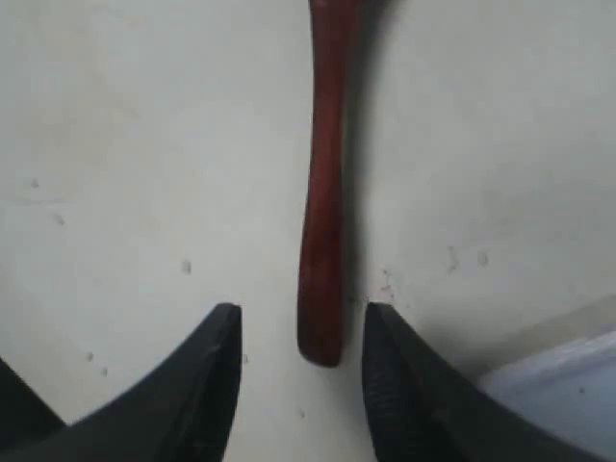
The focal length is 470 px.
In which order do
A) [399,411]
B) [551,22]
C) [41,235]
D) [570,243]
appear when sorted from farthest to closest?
[41,235]
[570,243]
[551,22]
[399,411]

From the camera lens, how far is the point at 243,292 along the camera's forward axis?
165 millimetres

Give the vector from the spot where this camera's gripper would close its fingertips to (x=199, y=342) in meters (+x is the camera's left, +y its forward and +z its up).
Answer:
(0.021, -0.027, 0.006)

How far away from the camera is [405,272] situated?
146mm

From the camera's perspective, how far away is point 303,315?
6.01 inches

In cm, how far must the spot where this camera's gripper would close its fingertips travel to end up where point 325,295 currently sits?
2.8

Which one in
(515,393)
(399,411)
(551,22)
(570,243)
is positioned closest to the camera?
(399,411)

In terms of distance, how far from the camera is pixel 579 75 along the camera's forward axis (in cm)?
11.3

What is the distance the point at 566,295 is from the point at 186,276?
0.121 m

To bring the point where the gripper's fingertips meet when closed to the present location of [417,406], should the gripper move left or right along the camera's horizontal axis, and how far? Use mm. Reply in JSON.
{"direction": "right", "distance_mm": 18}

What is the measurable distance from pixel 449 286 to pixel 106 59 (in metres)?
0.123

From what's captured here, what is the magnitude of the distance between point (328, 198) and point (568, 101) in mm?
65

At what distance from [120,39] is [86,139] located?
0.036 meters

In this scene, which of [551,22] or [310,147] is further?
[310,147]

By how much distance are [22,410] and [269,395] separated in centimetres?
12.0

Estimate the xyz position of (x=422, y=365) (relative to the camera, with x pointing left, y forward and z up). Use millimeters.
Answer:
(-21, 87, -28)

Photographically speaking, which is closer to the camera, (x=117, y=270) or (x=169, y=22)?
(x=169, y=22)

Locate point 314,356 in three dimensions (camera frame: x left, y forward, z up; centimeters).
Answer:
(-0.2, 15.8, -4.8)

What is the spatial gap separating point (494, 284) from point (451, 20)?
7.5cm

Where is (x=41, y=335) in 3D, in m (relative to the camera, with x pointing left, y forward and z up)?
(0.109, 0.197, -0.051)

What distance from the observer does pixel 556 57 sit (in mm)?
113

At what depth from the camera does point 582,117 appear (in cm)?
11.7

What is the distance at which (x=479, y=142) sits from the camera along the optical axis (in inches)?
4.92

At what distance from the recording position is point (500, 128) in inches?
4.82

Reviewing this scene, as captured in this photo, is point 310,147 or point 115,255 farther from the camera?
point 115,255

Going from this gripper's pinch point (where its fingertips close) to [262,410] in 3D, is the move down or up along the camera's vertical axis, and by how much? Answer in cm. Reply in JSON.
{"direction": "down", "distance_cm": 4.6}

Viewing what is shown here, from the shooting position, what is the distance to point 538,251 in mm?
134
